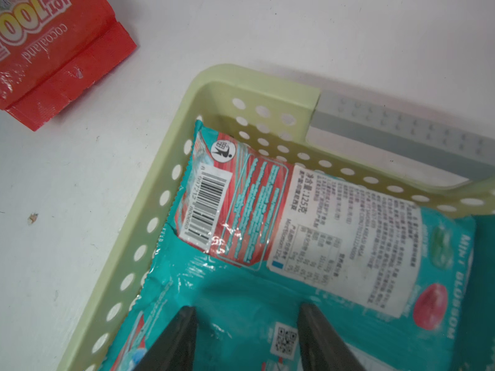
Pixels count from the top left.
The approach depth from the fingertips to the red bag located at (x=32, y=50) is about 0.146 m.
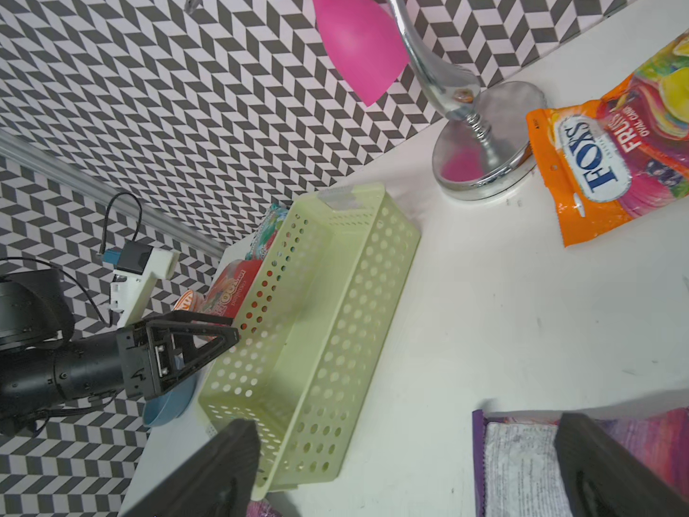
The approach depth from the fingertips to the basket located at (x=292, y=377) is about 0.239 m.
